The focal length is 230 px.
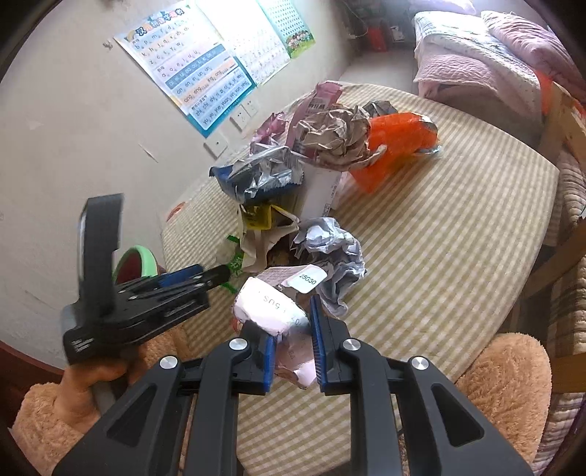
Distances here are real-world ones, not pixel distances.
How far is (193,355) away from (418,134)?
0.369 metres

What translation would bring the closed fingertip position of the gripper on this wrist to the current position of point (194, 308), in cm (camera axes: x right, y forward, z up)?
(-7.2, 1.7, -0.8)

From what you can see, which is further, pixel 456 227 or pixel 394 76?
pixel 394 76

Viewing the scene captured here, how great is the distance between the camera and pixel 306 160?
7.29 inches

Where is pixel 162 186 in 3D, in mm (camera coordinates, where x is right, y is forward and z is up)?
(-444, 651, 204)

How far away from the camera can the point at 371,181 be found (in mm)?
229

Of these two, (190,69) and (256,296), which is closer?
(256,296)

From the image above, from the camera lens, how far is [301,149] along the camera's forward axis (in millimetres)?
186

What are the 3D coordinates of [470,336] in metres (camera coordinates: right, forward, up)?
(0.145, 0.132, -0.074)

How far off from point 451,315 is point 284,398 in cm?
16.7

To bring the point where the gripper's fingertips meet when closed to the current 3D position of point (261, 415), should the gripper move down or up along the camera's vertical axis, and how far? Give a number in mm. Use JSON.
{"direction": "down", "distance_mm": 128}

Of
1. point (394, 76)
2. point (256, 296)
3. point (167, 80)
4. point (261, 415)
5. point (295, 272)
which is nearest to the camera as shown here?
point (256, 296)

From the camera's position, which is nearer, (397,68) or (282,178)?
(282,178)

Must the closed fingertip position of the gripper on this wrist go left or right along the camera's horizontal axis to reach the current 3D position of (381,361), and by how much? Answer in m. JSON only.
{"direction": "right", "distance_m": 0.029}

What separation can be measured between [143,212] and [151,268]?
15.69 inches

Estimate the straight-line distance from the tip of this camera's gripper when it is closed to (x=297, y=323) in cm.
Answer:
2.9

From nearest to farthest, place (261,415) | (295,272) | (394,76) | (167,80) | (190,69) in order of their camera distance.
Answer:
(295,272)
(261,415)
(167,80)
(190,69)
(394,76)

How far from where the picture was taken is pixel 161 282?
0.203m

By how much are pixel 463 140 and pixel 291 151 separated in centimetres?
24.0

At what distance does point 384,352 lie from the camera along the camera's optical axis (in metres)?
0.162

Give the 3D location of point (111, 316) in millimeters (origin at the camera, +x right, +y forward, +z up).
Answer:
(-114, 102, -44)

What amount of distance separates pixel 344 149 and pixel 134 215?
0.691 meters

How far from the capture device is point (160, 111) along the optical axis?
557 millimetres

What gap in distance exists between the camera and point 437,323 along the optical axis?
0.498 ft

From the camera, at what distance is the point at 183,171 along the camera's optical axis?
70.5 centimetres

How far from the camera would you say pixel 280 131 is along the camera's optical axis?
37.5 centimetres

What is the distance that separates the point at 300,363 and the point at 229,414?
0.208ft
